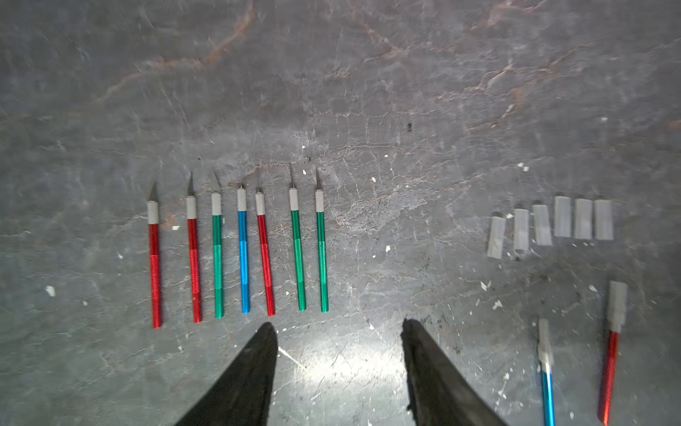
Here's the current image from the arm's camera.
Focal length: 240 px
Q: Report the horizontal and vertical correction that brings the gripper in line with the red knife at (610, 368). Roughly is fine.
A: Right 292 mm / down 178 mm.
Q: Calculate the tool-frame translation, excluding approach, that aligns the gripper with the blue knife at (546, 373). Roughly is fine.
A: Right 219 mm / down 176 mm.
Q: What distance along the pointing axis separates the jaws from the red knife at (610, 368)? Roughly is fine.
A: Around 92 mm.
